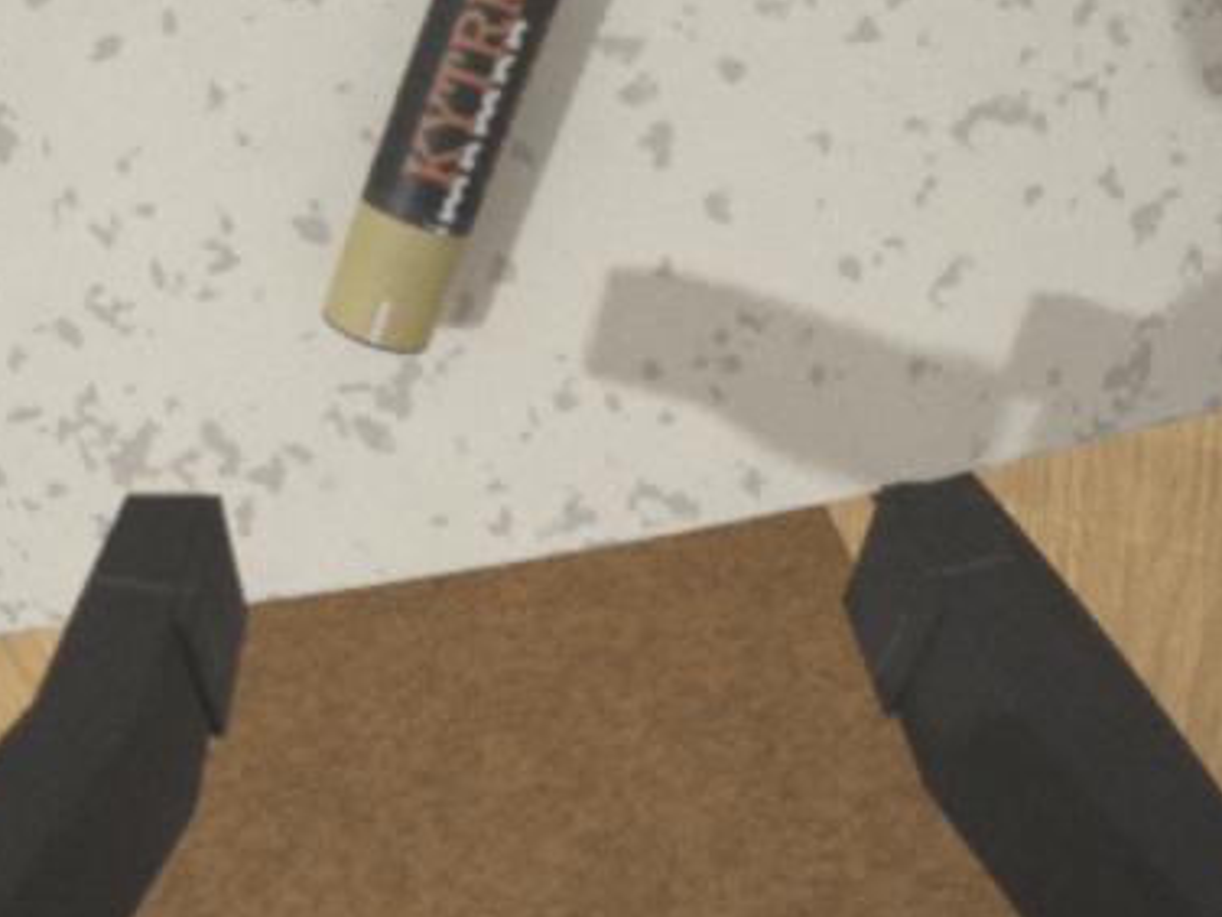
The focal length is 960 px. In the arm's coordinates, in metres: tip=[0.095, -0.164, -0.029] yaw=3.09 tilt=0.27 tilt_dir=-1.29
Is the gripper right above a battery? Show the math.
Battery: at (443, 138)
Where the gripper would land: (556, 353)
Gap right in the picture ≈ -0.017 m
Gap up in the picture ≈ 0.038 m
Picture right, in the arm's axes = (cos(yaw), sin(yaw)) = (cos(3.09), sin(3.09)) = (-0.999, 0.052)
Picture up, in the arm's axes = (-sin(yaw), cos(yaw)) = (-0.052, -0.999)
Move = gap right × picture right + gap up × picture up = -0.017 × (-0.999, 0.052) + 0.038 × (-0.052, -0.999) = (0.015, -0.039) m
Goal = tip + move = (0.095, -0.164) + (0.015, -0.039) = (0.110, -0.203) m
Distance to move = √(0.015² + (-0.039)²) = 0.042 m
Lined up (within 0.02 m)? 0.042 ≥ 0.02, so no
